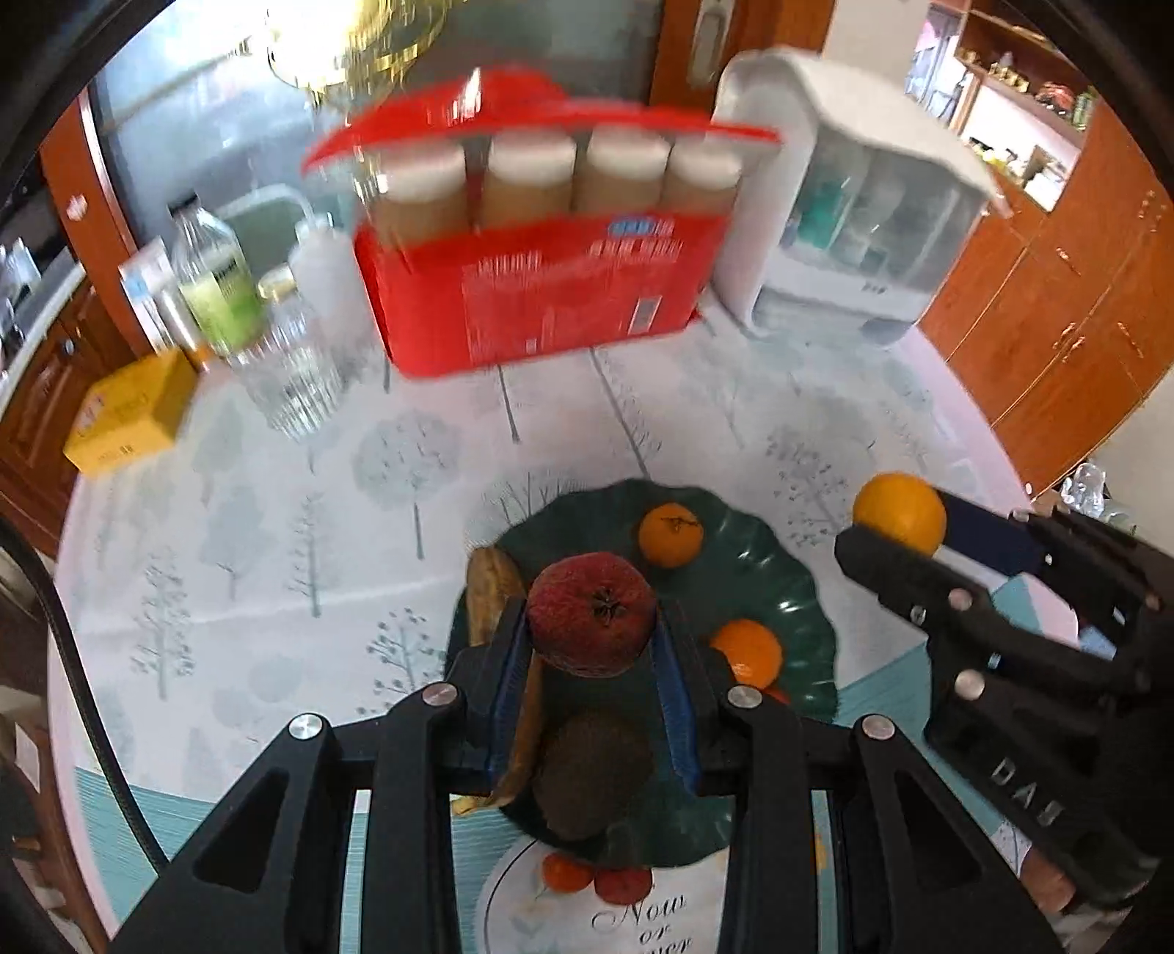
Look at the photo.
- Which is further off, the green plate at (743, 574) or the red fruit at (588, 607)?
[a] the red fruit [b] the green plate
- [b] the green plate
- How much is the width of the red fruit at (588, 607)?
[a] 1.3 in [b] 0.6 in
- [a] 1.3 in
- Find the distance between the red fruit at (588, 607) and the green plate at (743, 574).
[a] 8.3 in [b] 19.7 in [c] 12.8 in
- [a] 8.3 in
